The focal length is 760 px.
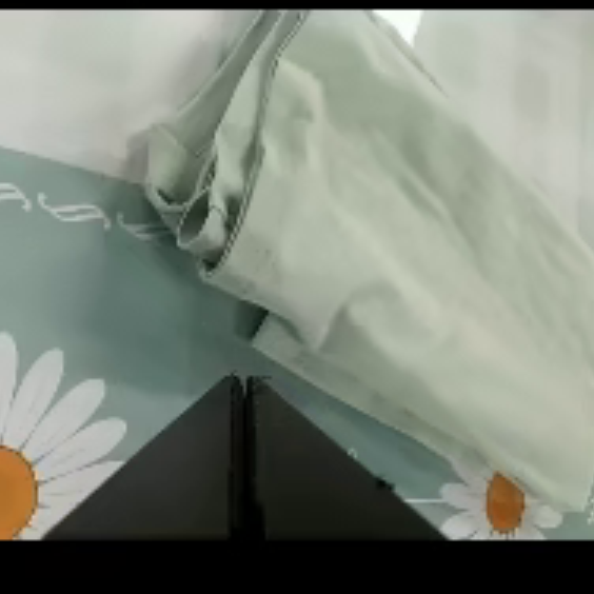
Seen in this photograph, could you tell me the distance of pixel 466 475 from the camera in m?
0.44

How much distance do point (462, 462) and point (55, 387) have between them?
248mm

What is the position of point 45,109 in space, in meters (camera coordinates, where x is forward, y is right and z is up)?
(0.299, -0.101, 0.076)

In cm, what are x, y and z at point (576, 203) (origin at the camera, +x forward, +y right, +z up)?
(53.9, 19.4, 6.5)

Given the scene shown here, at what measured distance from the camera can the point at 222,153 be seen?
13.32 inches

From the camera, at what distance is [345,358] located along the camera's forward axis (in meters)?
0.37

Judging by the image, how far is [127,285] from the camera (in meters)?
0.32

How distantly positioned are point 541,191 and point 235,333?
0.876ft

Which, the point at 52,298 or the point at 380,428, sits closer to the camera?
the point at 52,298

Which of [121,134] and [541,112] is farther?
[541,112]

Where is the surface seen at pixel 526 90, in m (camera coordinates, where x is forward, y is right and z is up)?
(0.511, 0.152, 0.138)

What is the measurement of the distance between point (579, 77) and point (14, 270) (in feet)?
1.44

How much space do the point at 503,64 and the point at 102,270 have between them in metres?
0.32

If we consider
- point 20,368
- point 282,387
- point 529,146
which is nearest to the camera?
point 20,368

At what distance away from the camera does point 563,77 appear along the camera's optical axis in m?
0.54

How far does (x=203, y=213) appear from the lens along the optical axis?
1.089 ft

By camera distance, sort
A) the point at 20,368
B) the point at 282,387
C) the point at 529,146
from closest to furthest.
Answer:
the point at 20,368 → the point at 282,387 → the point at 529,146

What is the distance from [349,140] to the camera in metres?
0.39

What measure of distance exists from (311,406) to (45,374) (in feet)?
0.45

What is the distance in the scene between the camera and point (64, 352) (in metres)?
0.29

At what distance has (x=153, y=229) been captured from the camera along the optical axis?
1.067 ft

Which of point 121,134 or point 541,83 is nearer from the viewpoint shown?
point 121,134
